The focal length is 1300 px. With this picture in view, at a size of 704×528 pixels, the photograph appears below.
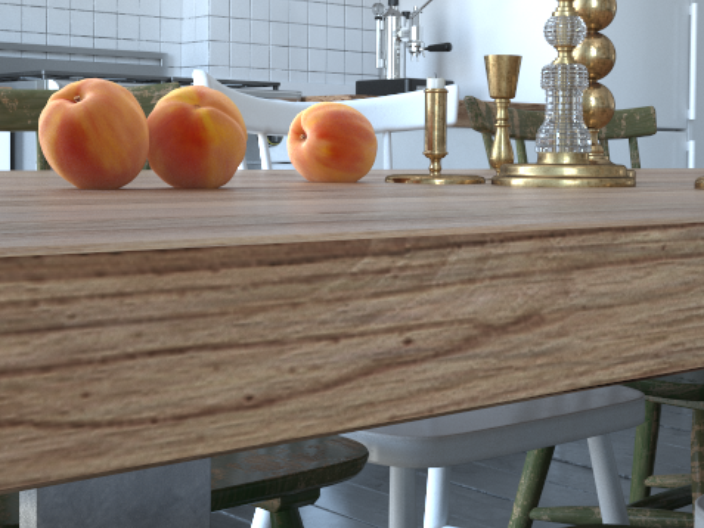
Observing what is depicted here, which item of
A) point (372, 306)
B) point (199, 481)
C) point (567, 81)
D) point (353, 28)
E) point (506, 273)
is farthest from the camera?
point (353, 28)

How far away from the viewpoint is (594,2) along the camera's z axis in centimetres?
136

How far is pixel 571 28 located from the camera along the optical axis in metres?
1.23

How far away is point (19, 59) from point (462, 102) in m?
1.19

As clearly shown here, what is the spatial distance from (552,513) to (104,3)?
2.26m

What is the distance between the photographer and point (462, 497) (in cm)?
282

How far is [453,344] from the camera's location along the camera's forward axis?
44 cm

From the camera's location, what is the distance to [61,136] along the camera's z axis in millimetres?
988

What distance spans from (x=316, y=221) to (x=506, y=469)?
2618 millimetres

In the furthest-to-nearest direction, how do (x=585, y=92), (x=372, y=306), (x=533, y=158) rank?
(x=533, y=158)
(x=585, y=92)
(x=372, y=306)

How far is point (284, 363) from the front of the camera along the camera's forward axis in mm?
394

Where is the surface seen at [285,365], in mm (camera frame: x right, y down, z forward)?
(-20, 30, 394)

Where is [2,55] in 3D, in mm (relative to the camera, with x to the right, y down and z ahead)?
(-932, -558, 3473)

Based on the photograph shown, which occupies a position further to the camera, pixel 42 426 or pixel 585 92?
pixel 585 92

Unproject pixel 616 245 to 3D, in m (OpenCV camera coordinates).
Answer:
(0.10, -0.01, 0.49)

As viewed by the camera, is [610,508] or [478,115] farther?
[478,115]

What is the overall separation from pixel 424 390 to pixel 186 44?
3475 mm

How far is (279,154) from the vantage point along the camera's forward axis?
3.27 m

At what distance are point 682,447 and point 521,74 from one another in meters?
1.18

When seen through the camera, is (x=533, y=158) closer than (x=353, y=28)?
Yes

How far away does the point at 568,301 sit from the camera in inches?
18.7

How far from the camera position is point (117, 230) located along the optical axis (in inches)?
17.4

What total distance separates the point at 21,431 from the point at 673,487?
193 centimetres
